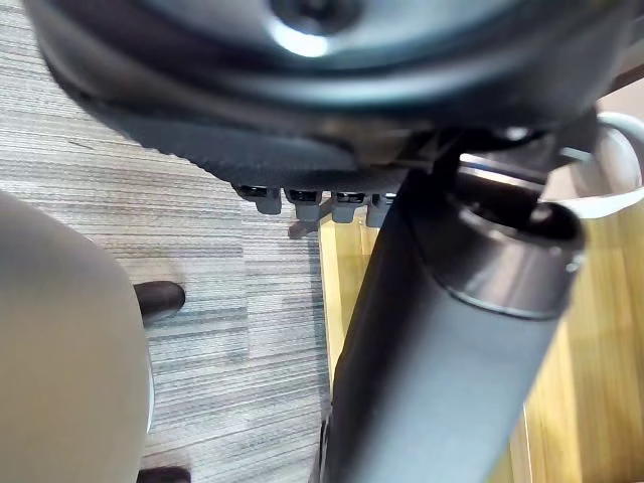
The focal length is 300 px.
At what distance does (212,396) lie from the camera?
20.87 inches

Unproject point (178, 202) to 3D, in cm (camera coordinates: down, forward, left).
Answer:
(-9.1, 52.5, 27.1)

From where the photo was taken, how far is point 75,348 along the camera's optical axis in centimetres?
14.4

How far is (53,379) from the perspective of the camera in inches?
4.96

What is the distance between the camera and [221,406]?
21.04 inches

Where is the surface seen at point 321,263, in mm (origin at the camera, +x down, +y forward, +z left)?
(15, 552, 22)

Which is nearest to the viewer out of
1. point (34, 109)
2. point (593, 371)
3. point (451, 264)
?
point (451, 264)

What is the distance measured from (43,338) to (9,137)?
0.504 meters

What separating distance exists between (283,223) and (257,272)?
112 millimetres

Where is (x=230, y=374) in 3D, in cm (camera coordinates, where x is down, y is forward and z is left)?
(21.9, 54.5, 18.7)

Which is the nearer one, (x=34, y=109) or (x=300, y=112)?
(x=300, y=112)

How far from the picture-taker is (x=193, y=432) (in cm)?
51.2

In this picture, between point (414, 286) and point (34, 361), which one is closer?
point (414, 286)

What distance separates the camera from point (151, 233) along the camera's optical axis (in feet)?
1.650

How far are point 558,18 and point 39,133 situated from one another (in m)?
0.642

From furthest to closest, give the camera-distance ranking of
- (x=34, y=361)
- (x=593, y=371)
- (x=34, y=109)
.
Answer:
1. (x=34, y=109)
2. (x=593, y=371)
3. (x=34, y=361)

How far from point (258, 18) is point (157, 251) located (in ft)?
1.810

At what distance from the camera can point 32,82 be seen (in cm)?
44.4

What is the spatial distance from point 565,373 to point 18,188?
70.0 centimetres

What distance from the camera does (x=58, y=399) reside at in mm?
125

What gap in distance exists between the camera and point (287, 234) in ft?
2.014

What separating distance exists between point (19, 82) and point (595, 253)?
77.7 centimetres
